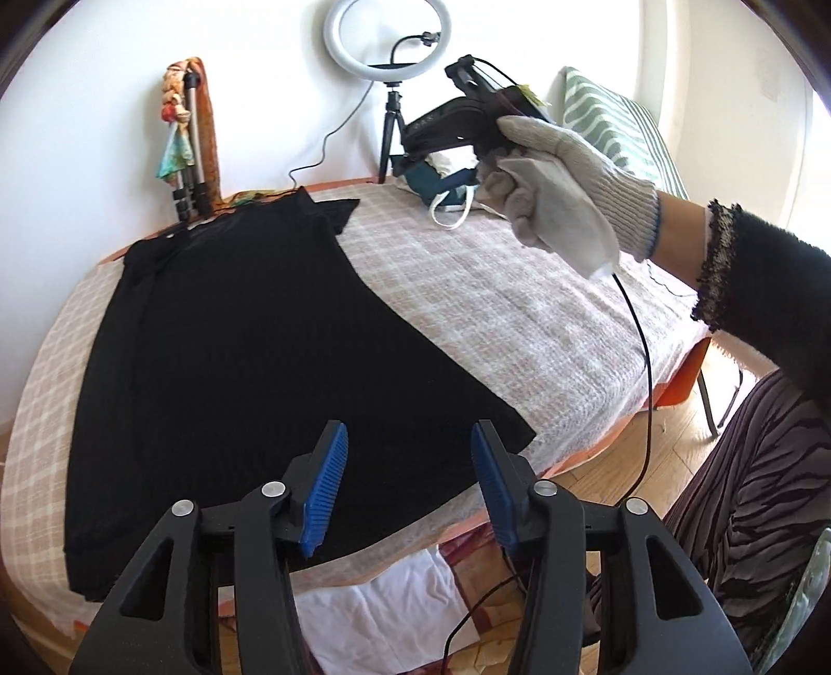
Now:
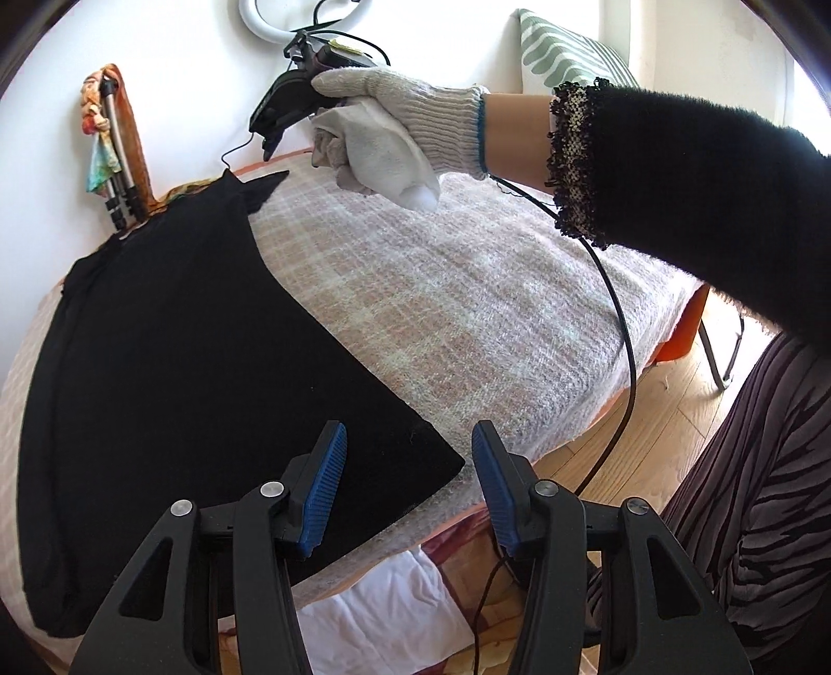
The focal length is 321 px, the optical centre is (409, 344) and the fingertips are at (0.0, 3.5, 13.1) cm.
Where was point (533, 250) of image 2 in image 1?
[571, 302]
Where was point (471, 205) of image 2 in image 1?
[524, 259]
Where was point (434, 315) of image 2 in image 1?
[506, 342]
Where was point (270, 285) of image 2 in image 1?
[372, 302]
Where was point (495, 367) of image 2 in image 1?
[547, 381]
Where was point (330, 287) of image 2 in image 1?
[426, 312]
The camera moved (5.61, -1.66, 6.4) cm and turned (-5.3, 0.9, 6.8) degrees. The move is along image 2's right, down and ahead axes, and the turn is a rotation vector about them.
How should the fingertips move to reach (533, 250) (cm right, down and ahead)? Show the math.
In image 1: (571, 302)
Lens distortion: too large to triangulate
Depth by eye ≈ 22.4 cm
Right of the camera ≈ 9.4 cm
Down from the camera ≈ -7.1 cm
Offset = (right, down, depth) - fingertips = (9.4, -7.1, 22.4) - (0.0, 3.5, 13.1) = (9.4, -10.6, 9.3) cm
Between the fingers? no
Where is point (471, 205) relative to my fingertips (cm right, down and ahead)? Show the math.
In image 1: (524, 259)
Lens distortion: too large to triangulate
Depth by eye ≈ 27.8 cm
Right of the camera ≈ 5.9 cm
Down from the camera ≈ -13.0 cm
Offset = (right, down, depth) - fingertips = (5.9, -13.0, 27.8) - (0.0, 3.5, 13.1) = (5.9, -16.5, 14.7) cm
Between the fingers? no
